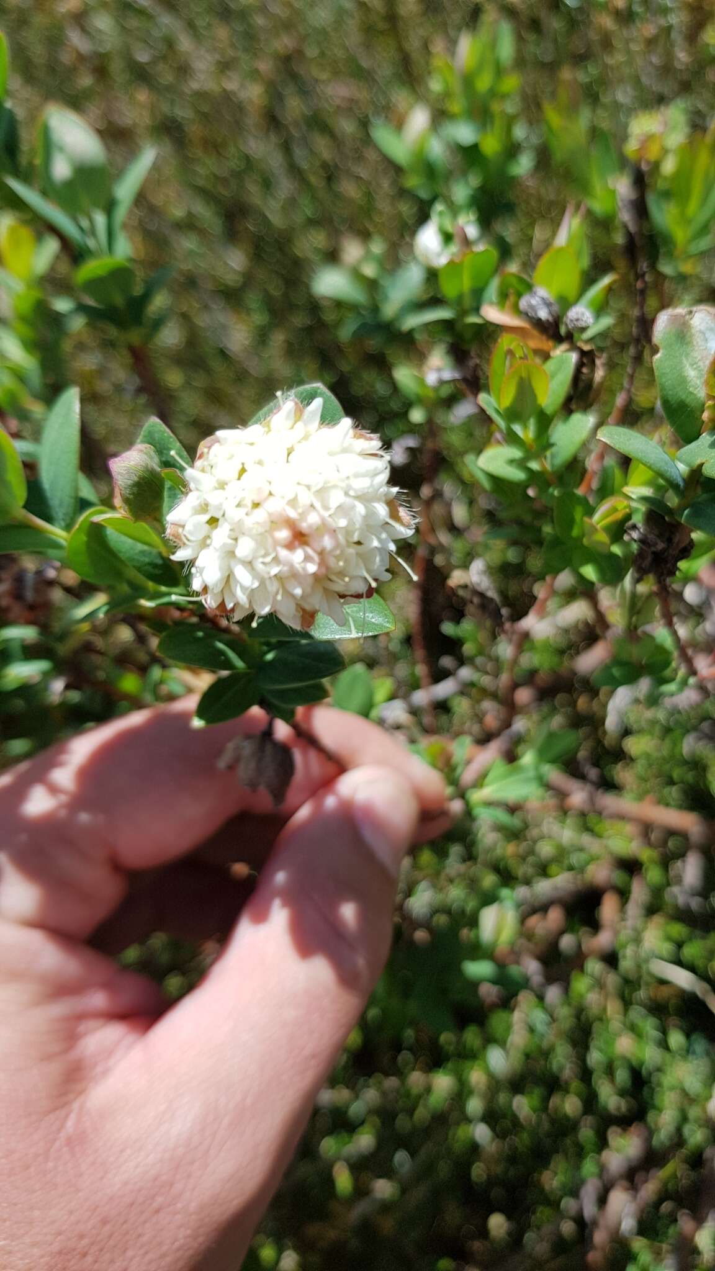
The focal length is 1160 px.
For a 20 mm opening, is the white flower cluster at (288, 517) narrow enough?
No

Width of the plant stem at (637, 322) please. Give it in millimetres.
About 3 mm

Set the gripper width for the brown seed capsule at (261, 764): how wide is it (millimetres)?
About 11 mm

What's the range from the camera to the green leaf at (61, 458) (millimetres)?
About 212 mm

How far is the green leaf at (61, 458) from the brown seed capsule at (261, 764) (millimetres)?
About 68 mm

